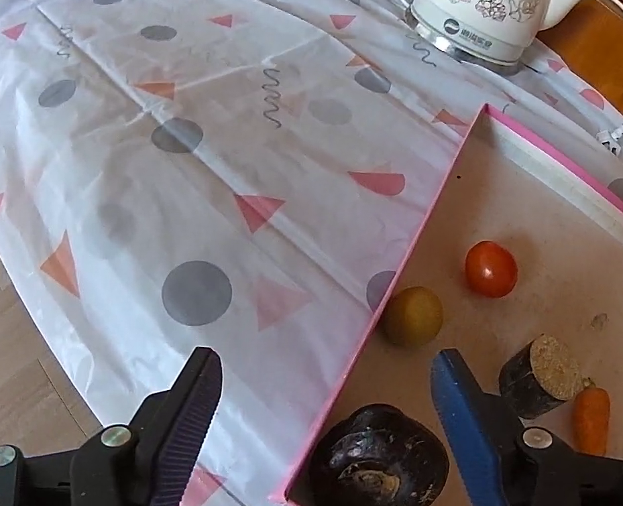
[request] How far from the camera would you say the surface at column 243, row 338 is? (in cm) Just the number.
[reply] 17.1
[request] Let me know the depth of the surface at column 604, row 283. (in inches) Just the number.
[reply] 9.7
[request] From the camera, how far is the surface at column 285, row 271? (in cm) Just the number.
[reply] 19.3
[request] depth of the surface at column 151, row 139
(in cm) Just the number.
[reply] 21.9
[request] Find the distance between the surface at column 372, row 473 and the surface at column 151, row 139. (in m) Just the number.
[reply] 0.203
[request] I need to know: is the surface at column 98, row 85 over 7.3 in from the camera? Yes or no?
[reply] yes
